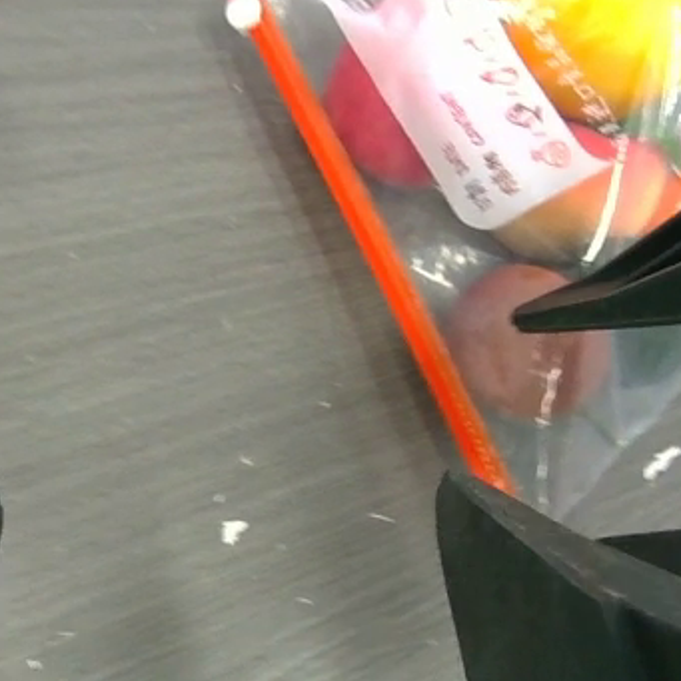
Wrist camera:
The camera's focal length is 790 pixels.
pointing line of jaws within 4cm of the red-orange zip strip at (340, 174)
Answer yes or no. no
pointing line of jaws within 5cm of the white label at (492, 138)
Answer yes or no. no
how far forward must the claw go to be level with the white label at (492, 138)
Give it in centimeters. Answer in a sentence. Projected onto the approach axis, the distance from the fingertips to the white label at (492, 138) comes to 17.9cm.
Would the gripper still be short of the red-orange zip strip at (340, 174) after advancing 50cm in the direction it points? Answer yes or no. no
